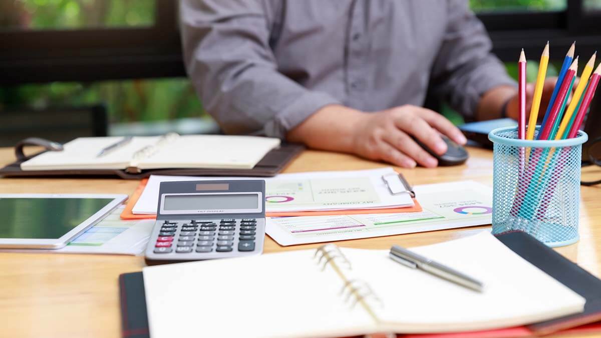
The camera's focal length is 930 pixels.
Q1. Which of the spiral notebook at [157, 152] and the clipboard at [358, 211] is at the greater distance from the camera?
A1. The spiral notebook is the more distant one.

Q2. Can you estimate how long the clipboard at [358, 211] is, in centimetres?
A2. Roughly 30 cm at its longest.

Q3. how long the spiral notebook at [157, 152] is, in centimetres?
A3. I make the spiral notebook at [157, 152] about 32 cm.

